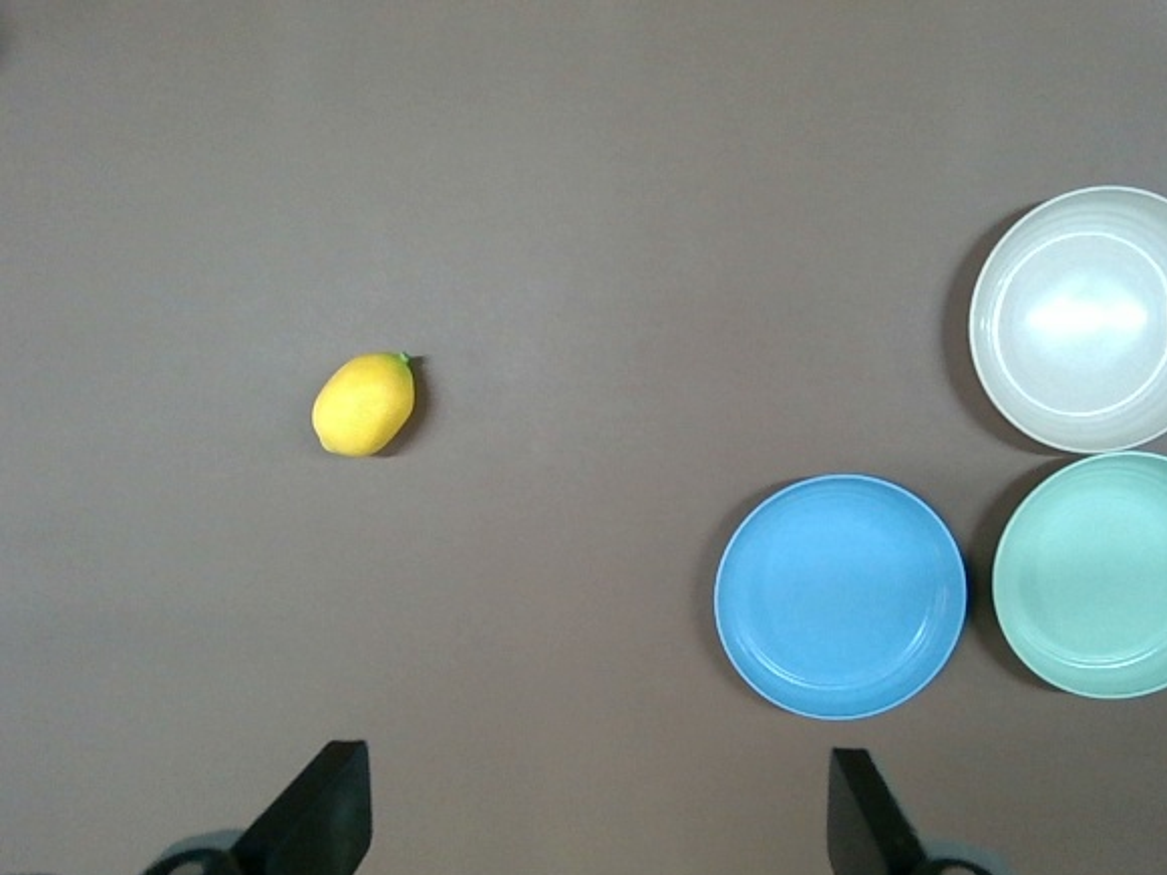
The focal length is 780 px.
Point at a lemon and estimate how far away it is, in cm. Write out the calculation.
Pixel: (365, 403)
Edges: (363, 355), (363, 455)
Size in pixels = 455 - 355 = 100 px
Actual size ≈ 7.6 cm
Depth = focal length * actual size / size in pixels = 780 * 7.6 / 100 = 59.3 cm
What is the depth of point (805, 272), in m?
0.61
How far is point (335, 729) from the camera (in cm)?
65.7
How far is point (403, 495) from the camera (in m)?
0.63
